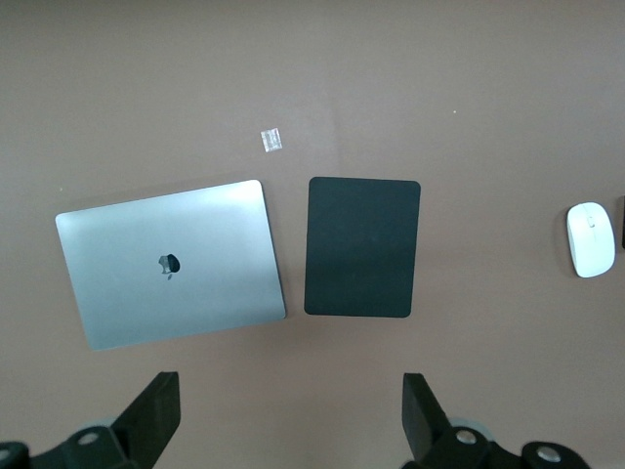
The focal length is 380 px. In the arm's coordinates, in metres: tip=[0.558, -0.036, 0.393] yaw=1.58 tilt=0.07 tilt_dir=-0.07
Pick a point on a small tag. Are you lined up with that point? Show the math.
Small tag: pixel (271, 142)
Spot straight below the gripper: (310, 237)
Gap right in the picture ~ -0.051 m
Gap up in the picture ~ 0.138 m
Picture right, in the arm's axes = (cos(yaw), sin(yaw)) = (cos(1.58), sin(1.58)) = (-0.009, 1.000)
Picture up, in the arm's axes = (-sin(yaw), cos(yaw)) = (-1.000, -0.009)
Move = gap right * picture right + gap up * picture up = -0.051 * (-0.009, 1.000) + 0.138 * (-1.000, -0.009) = (-0.138, -0.052) m
Goal = tip + move = (0.558, -0.036) + (-0.138, -0.052) = (0.420, -0.088) m
Distance to move = sqrt((-0.138)**2 + (-0.052)**2) = 0.147 m
Lined up (within 0.02 m)? 0.147 >= 0.02, so no
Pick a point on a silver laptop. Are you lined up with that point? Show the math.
Silver laptop: pixel (177, 264)
Spot straight below the gripper: (310, 237)
Gap right in the picture ~ -0.193 m
Gap up in the picture ~ -0.032 m
Picture right, in the arm's axes = (cos(yaw), sin(yaw)) = (cos(1.58), sin(1.58)) = (-0.009, 1.000)
Picture up, in the arm's axes = (-sin(yaw), cos(yaw)) = (-1.000, -0.009)
Move = gap right * picture right + gap up * picture up = -0.193 * (-0.009, 1.000) + (-0.032) * (-1.000, -0.009) = (0.034, -0.193) m
Goal = tip + move = (0.558, -0.036) + (0.034, -0.193) = (0.592, -0.229) m
Distance to move = sqrt(0.034**2 + (-0.193)**2) = 0.196 m
Lined up (within 0.02 m)? 0.196 >= 0.02, so no
